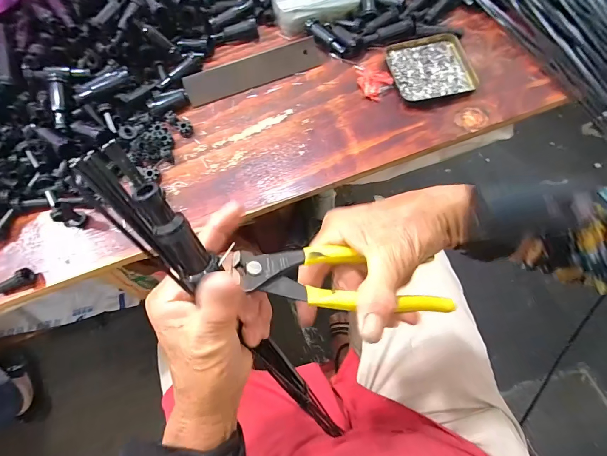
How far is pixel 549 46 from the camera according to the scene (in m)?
0.42

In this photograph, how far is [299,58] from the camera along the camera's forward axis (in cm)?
43.9

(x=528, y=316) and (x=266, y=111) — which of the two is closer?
(x=266, y=111)

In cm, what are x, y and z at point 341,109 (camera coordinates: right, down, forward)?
(4.7, -14.7, 41.3)

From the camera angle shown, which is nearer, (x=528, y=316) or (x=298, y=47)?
(x=298, y=47)

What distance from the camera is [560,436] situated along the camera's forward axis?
90.7 centimetres

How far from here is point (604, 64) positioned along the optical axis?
1.276 feet

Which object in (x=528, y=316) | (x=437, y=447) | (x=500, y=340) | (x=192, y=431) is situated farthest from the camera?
(x=500, y=340)

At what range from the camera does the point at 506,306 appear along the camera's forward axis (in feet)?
3.32

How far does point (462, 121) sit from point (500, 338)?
939 mm

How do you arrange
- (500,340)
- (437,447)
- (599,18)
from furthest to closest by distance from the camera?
(500,340) → (599,18) → (437,447)

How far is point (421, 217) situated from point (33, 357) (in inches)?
50.21

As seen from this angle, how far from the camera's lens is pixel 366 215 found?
247 millimetres

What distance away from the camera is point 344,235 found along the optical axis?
0.25m

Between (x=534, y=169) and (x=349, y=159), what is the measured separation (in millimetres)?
1203

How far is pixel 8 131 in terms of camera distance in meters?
0.40

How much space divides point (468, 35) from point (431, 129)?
0.521ft

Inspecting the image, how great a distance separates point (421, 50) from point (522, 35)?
0.421ft

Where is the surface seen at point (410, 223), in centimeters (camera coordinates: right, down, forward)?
(7.5, -0.3, 23.2)

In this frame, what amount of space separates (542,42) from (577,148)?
34.11 inches

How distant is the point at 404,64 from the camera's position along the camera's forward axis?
1.404 feet

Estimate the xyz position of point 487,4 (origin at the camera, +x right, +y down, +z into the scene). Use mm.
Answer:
(242, -294, 438)

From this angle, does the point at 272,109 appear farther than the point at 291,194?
Yes
